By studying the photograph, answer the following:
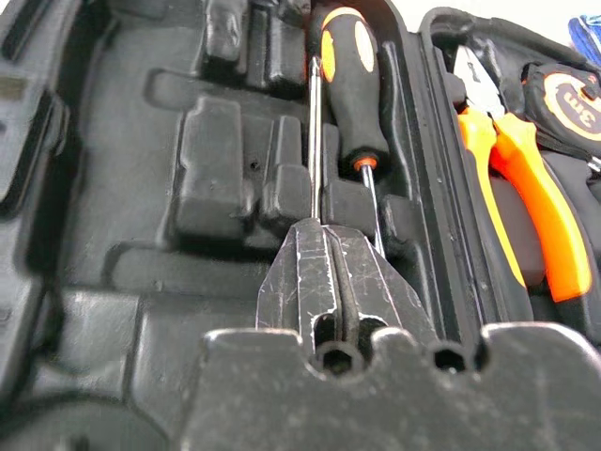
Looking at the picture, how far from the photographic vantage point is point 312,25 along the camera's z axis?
0.175m

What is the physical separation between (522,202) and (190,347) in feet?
0.492

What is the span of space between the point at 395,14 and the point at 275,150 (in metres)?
0.100

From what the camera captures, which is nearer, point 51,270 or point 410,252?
point 51,270

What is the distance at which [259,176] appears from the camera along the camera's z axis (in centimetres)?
12.9

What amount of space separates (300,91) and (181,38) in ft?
0.179

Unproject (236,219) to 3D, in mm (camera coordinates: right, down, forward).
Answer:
(-19, -2, 117)

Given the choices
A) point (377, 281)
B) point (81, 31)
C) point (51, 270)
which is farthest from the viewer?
point (81, 31)

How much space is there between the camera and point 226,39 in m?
0.147

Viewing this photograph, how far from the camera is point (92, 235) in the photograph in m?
0.109

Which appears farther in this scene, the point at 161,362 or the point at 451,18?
the point at 451,18

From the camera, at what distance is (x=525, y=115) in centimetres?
18.9

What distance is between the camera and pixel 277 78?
154 millimetres

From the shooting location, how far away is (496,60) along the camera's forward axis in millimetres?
196

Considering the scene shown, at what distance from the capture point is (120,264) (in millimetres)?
108

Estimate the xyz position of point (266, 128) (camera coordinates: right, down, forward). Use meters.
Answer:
(-0.011, -0.037, 0.141)

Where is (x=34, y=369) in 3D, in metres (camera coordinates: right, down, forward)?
(-0.062, 0.034, 0.087)

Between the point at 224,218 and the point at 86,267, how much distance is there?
41 mm

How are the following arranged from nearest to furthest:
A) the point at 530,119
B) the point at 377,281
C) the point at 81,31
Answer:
the point at 377,281 → the point at 81,31 → the point at 530,119

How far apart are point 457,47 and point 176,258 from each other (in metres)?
0.182

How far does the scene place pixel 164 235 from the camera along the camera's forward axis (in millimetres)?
117

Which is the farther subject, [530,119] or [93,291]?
[530,119]

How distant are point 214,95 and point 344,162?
0.059 m
